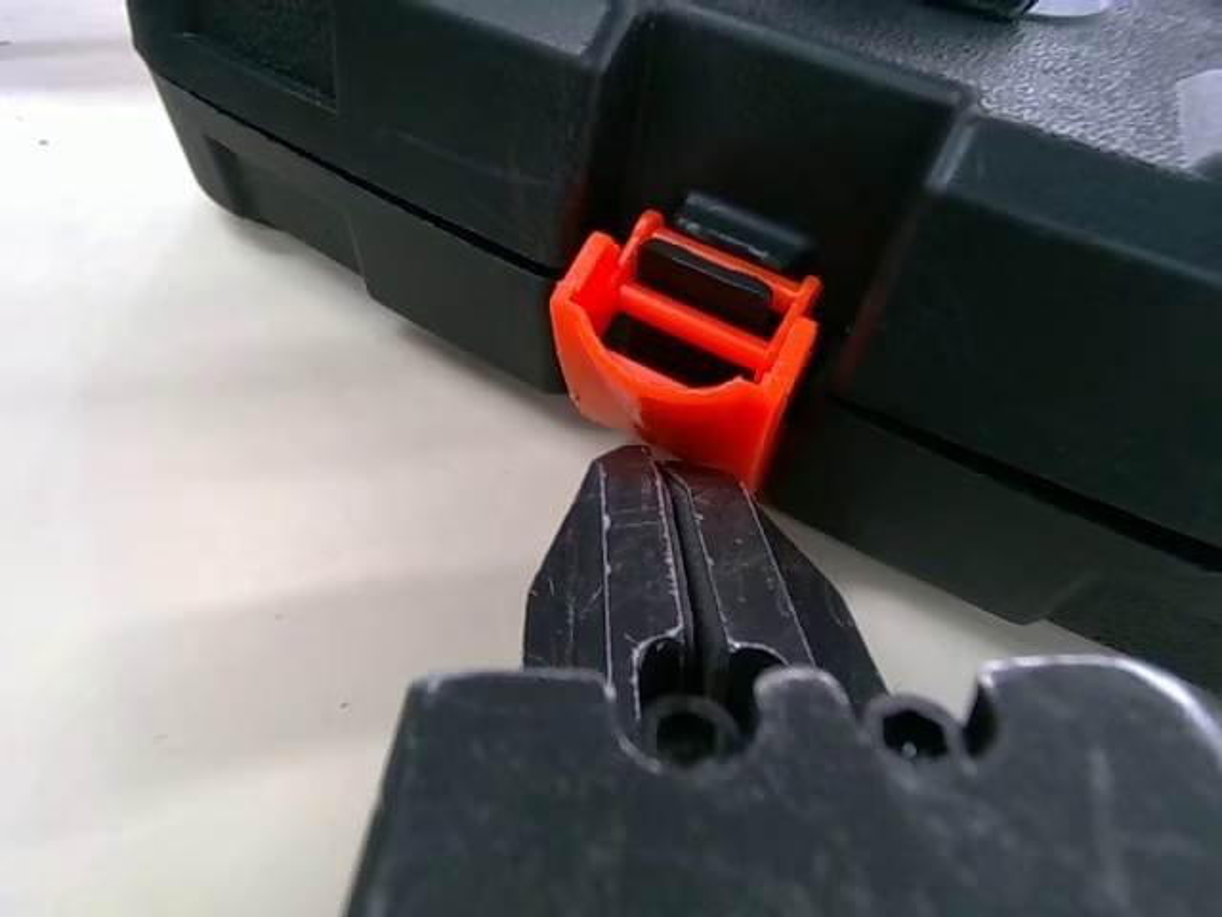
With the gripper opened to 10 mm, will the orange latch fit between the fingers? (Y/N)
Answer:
N
